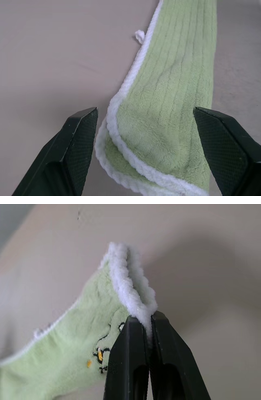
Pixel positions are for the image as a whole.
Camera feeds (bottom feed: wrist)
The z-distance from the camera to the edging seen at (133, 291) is 8.8 cm.
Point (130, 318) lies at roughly 7.9 cm from the camera.
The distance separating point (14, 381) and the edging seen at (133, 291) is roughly 31.6 cm.
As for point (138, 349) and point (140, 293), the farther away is point (140, 293).
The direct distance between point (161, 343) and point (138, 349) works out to 1.0 cm.
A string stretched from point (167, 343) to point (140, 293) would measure 3.6 cm.
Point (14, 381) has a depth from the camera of 28.0 cm.
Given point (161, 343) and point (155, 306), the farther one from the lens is point (155, 306).
